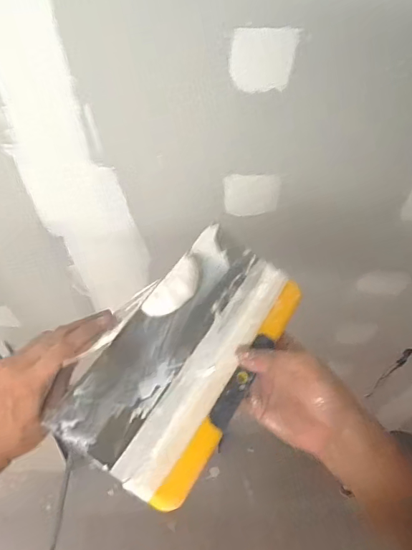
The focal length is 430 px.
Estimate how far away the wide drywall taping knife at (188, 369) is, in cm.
39.3
